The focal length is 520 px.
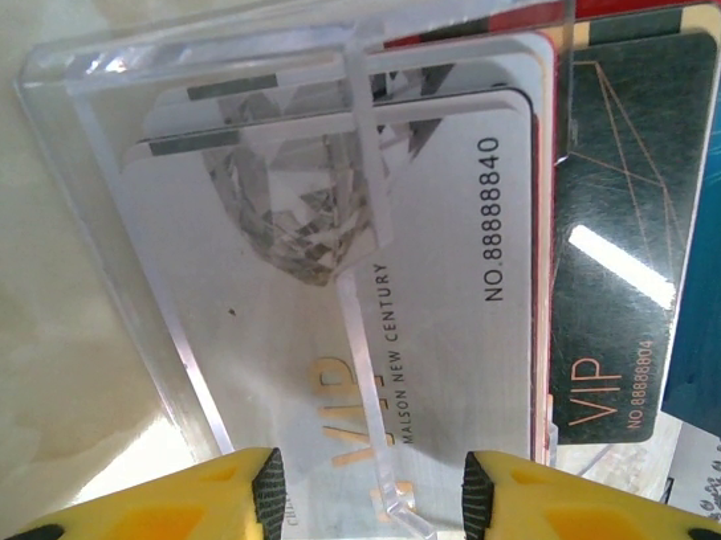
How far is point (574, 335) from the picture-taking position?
0.10 meters

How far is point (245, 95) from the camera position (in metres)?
0.07

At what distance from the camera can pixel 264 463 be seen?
8.1 cm

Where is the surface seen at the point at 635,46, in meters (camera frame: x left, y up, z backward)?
(-0.040, 0.033, -0.076)

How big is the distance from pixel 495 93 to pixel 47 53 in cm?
6.0

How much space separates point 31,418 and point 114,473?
0.02 meters

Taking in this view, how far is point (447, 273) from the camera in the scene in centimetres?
7.6

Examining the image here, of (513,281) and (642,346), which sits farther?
(642,346)

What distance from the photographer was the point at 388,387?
0.09 meters

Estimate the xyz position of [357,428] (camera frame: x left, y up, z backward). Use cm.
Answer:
(0.1, -2.8, -9.0)

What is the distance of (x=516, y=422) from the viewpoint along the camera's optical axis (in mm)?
89

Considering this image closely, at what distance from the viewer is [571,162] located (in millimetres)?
83

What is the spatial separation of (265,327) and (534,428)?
5.0 centimetres

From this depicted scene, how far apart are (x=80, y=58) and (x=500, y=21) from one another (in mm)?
59

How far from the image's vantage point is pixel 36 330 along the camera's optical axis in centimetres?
7.8

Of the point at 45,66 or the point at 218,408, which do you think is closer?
the point at 45,66

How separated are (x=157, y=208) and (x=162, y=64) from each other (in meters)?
0.02

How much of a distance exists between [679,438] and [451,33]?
71.5 cm

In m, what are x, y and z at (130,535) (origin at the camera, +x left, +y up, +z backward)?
(0.030, -0.035, -0.067)

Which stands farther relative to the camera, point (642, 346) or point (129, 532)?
point (642, 346)

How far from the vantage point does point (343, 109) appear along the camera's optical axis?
6.7 centimetres
